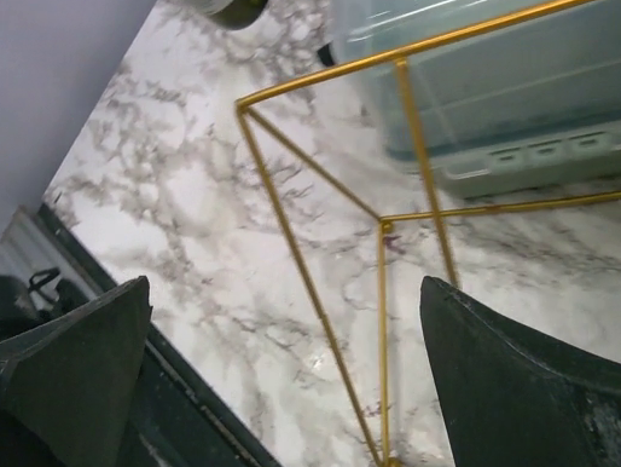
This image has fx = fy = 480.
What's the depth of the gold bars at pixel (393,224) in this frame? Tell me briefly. It's about 40.7 centimeters away.
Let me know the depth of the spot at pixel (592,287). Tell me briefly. It's 32.3 centimeters away.
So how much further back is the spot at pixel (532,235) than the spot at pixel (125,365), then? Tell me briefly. I'd say 22.4 centimeters.
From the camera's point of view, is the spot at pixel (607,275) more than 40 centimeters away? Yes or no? no
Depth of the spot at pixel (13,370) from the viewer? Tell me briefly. About 8.1 centimeters from the camera.
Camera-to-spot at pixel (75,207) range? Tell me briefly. I'd say 64.7 centimeters.
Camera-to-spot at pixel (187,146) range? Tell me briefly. 56.2 centimeters from the camera.
